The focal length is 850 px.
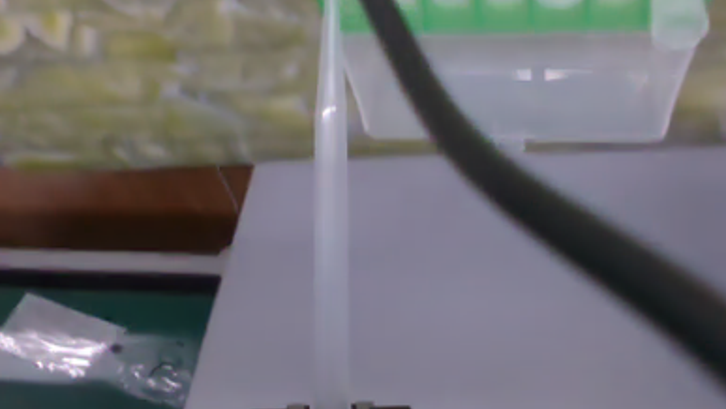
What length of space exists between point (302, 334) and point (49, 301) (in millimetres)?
493

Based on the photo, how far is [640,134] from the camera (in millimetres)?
355

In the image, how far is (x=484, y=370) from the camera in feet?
2.031

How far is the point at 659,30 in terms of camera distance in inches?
9.86

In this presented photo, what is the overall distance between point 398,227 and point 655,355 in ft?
0.709

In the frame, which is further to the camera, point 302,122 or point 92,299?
point 92,299

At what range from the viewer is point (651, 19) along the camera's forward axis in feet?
0.833

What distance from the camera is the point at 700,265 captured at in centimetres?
62.9

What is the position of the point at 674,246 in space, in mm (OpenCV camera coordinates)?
(233, 31, 643)

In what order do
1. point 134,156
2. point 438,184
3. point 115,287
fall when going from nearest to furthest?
point 134,156 → point 438,184 → point 115,287

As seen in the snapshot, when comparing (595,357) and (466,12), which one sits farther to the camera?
(595,357)

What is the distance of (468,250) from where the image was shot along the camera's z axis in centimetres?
66.8

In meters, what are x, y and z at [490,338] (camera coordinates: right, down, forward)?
(0.094, 0.099, 0.632)

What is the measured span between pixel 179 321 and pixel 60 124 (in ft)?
1.593

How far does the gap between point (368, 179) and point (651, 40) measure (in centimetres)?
46.1

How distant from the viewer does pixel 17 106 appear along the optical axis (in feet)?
1.864

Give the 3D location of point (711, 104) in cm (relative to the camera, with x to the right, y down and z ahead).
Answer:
(19.5, -5.6, 47.9)

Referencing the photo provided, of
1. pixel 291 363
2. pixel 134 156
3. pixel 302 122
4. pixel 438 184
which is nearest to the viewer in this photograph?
pixel 302 122

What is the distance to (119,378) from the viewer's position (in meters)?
1.185

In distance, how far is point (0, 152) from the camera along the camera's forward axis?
0.616 m

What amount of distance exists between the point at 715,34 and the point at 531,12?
0.214 meters

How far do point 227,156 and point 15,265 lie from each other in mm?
559
